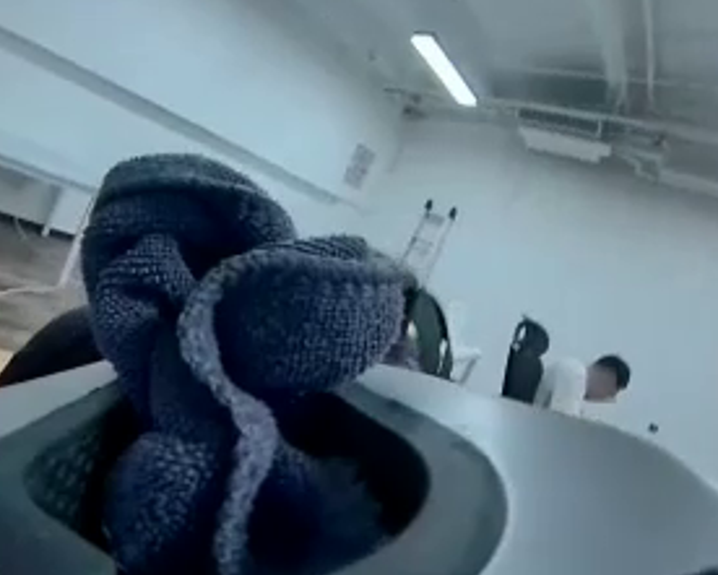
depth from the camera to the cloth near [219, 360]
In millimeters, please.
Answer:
Roughly 72 millimeters
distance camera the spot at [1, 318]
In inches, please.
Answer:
Roughly 62.2 inches
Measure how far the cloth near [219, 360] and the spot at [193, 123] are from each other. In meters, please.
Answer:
Roughly 3.740 meters
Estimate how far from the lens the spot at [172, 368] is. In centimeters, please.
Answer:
Roughly 7.1 centimeters
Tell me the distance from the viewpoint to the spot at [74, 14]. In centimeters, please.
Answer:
Roughly 193.5 centimeters
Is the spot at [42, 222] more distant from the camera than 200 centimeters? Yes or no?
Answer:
Yes
